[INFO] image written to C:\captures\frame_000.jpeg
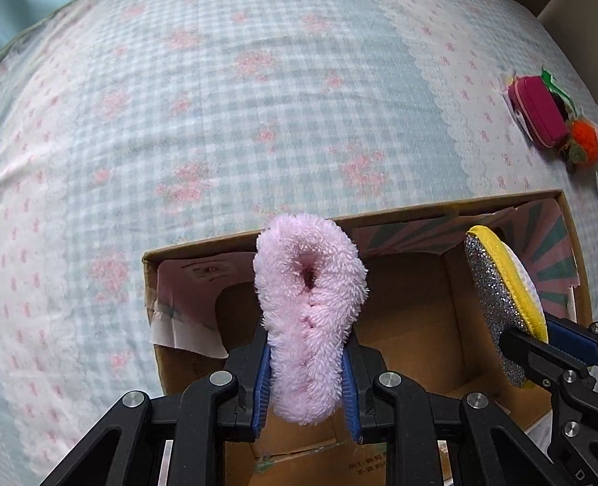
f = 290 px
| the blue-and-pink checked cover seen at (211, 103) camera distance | 10 inches |
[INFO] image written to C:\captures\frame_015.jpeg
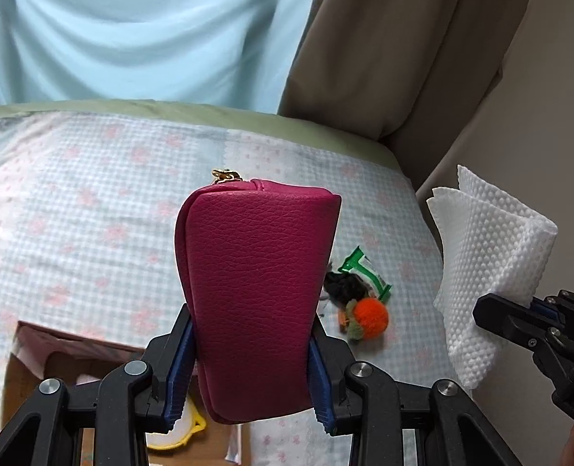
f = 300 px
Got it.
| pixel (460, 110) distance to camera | 30 inches |
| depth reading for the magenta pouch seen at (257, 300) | 4 inches |
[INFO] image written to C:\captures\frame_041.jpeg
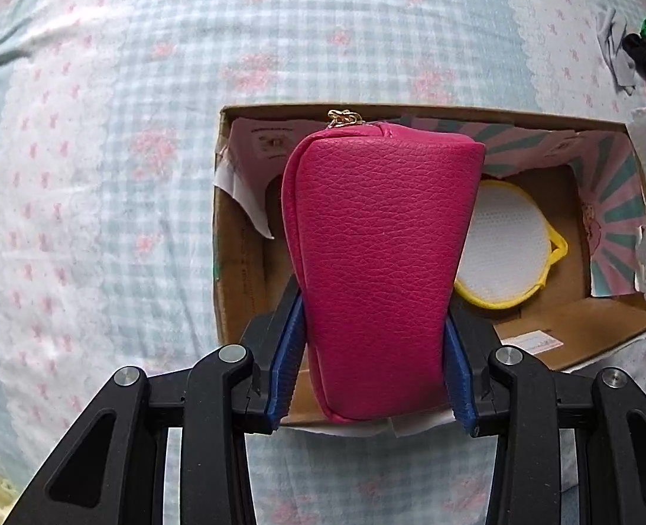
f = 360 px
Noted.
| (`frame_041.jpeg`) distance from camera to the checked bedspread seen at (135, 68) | 11 inches |
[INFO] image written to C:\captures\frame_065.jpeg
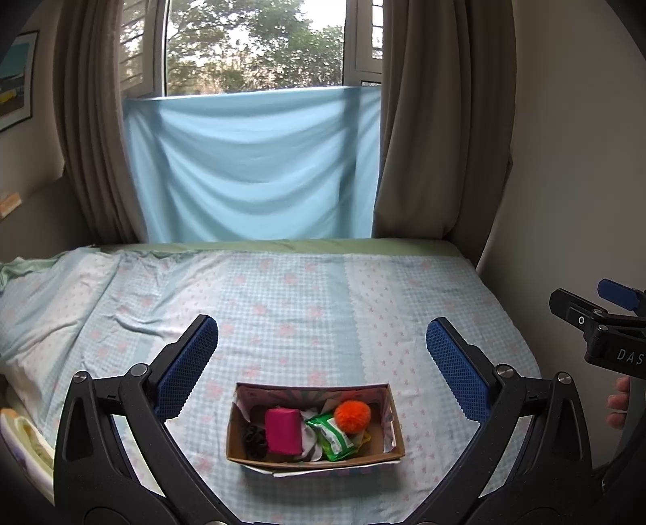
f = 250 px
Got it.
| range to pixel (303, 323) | 27 inches |
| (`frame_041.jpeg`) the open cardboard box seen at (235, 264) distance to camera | 8 inches |
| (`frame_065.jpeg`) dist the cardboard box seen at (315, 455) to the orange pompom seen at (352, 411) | 5 inches |
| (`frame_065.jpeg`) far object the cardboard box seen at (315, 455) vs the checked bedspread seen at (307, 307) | the checked bedspread |
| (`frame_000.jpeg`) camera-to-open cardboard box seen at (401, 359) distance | 9 inches |
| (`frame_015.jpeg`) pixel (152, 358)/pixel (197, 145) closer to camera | pixel (152, 358) |
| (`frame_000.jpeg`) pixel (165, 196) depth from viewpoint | 10 inches |
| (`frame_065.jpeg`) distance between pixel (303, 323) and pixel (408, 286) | 15 inches |
